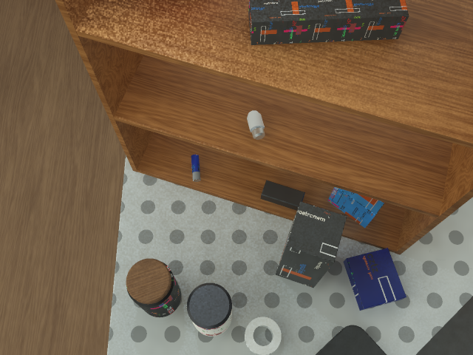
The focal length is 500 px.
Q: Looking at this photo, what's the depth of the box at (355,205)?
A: 85.0 centimeters
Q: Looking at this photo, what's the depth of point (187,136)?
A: 74.0 centimeters
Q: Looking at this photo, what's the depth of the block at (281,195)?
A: 89.1 centimeters
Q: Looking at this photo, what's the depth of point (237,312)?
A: 84.5 centimeters
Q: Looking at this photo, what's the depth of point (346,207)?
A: 87.9 centimeters
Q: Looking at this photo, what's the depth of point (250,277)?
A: 86.8 centimeters
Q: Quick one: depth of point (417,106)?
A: 53.5 centimeters
